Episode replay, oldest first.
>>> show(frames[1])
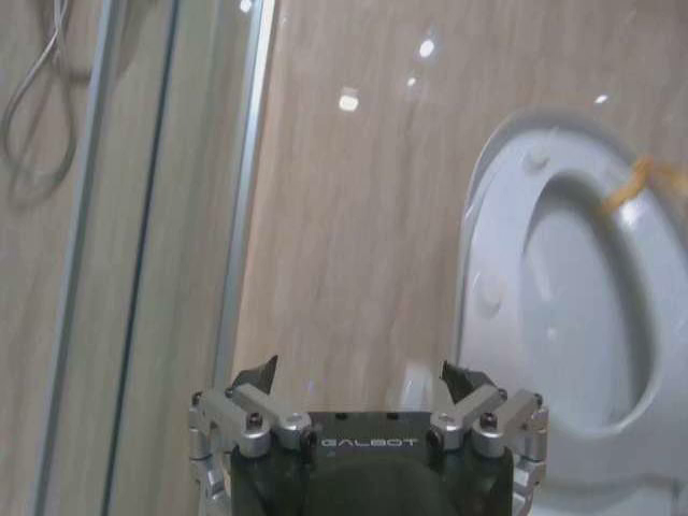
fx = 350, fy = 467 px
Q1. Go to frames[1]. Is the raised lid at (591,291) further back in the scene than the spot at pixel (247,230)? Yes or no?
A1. no

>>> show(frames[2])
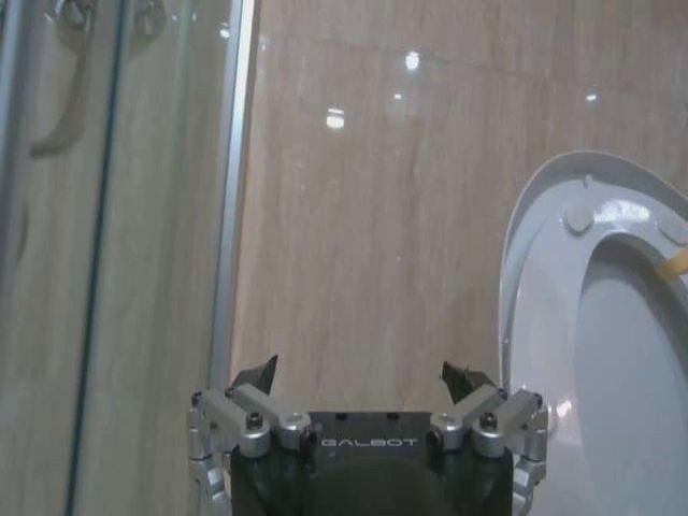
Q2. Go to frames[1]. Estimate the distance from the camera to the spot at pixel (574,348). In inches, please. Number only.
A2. 20.5

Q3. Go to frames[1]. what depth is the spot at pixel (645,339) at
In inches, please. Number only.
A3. 19.7

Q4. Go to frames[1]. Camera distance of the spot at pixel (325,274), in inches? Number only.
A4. 31.9

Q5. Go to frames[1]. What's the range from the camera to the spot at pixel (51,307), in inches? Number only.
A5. 28.4

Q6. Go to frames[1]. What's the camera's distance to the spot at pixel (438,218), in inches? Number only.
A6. 32.5

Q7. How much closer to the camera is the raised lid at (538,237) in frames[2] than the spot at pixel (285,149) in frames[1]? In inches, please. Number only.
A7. 14.7

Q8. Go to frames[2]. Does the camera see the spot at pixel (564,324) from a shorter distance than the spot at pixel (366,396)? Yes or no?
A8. yes

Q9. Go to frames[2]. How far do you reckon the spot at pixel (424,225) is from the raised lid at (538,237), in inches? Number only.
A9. 11.8

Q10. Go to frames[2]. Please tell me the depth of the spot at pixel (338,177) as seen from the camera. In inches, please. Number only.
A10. 28.5

